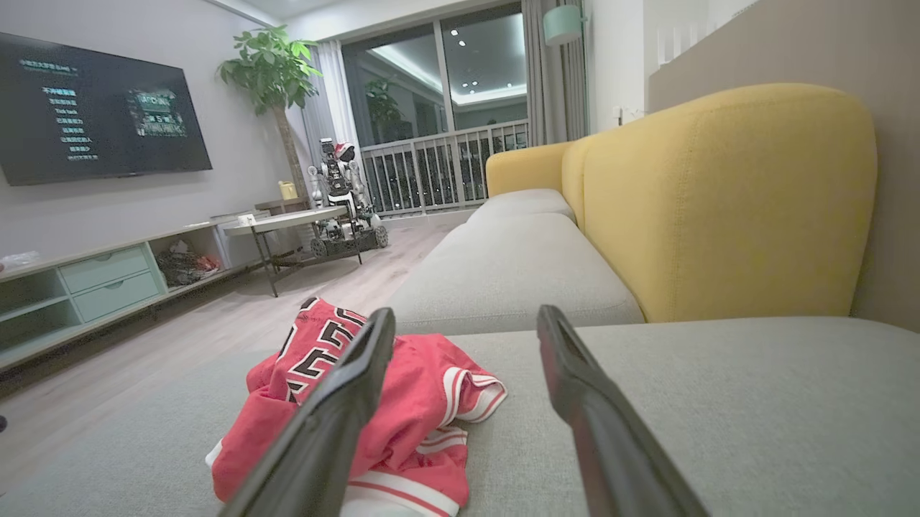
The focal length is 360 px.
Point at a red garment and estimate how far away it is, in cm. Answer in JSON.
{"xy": [439, 388], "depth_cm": 29.2}
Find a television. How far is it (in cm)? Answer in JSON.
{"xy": [97, 110], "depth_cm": 196.7}
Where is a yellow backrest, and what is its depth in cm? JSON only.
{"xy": [729, 187], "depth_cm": 52.6}
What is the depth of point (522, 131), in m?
3.821
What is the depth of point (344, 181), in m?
3.026
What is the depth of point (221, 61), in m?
2.915
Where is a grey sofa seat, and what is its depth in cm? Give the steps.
Pixel: (519, 263)
Endpoints: (406, 280), (609, 266)
Size in pixels = √((609 - 406)² + (280 - 266)²) = 203 px
True size ≈ 50.0 cm
Depth = focal length · true size / size in pixels = 360 · 50.0 / 203 = 88.7 cm
